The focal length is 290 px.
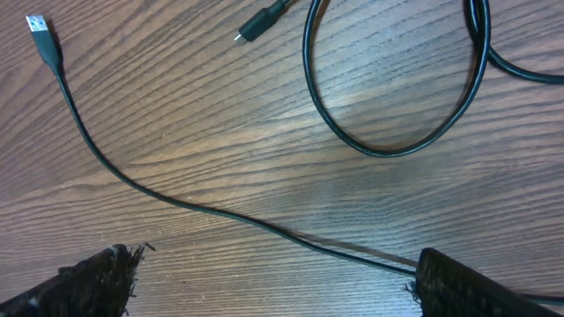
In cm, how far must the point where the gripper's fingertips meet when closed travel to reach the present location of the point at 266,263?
14.4

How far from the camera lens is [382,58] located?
18.0cm

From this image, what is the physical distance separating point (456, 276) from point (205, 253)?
20.9 centimetres

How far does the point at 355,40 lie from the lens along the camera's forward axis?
0.601 ft

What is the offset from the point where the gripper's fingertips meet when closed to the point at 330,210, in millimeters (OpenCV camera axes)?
(37, 3, 112)

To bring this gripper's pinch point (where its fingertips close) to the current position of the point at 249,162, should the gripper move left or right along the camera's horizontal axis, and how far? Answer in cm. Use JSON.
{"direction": "left", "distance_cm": 2.2}

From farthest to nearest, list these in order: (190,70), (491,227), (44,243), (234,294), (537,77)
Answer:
(44,243)
(234,294)
(190,70)
(491,227)
(537,77)

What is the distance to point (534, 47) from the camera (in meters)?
0.157

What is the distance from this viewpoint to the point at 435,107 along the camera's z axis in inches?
6.94

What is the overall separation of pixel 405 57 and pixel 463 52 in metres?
0.031

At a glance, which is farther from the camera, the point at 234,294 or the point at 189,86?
the point at 234,294

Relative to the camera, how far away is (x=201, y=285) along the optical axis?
0.252 meters

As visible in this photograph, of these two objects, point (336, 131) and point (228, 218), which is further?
point (228, 218)

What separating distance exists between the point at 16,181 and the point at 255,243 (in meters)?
0.273

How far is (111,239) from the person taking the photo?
275 mm

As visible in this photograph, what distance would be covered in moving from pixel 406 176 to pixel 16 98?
0.363 metres

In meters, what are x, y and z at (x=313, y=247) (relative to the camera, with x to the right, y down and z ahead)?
(0.025, 0.068, 0.215)

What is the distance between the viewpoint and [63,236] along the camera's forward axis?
29.4 cm

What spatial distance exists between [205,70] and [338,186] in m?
0.131

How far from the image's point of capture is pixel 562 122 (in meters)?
0.159

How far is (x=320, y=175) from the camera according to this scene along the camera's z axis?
0.205m

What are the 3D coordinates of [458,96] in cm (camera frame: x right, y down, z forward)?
(10.8, -3.7, 17.2)

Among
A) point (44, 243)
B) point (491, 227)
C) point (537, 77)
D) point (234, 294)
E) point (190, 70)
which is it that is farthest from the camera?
point (44, 243)

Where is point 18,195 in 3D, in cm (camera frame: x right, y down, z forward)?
(-28.1, 4.1, 30.4)

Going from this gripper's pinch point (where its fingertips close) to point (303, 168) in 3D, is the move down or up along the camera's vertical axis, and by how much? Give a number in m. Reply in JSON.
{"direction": "up", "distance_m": 0.027}

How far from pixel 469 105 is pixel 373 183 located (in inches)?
2.88

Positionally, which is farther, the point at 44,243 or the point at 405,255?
the point at 44,243
